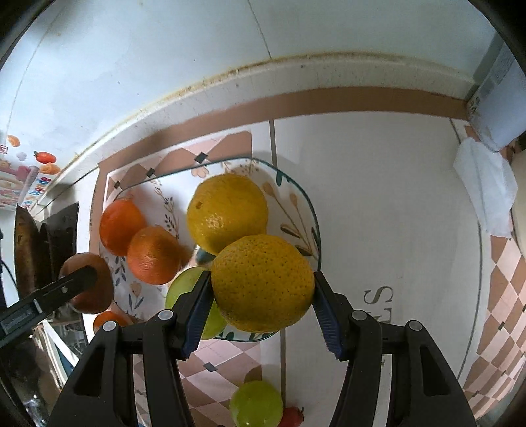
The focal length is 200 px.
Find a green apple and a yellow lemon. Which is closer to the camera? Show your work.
Green apple: pixel (183, 283), depth ≈ 14.0 cm
Yellow lemon: pixel (262, 279), depth ≈ 8.9 cm
Depths: 8.9 < 14.0
Closer: yellow lemon
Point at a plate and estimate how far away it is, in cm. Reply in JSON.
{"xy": [163, 199], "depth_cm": 20.8}
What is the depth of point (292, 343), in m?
0.165
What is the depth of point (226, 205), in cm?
12.9
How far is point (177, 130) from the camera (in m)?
0.232
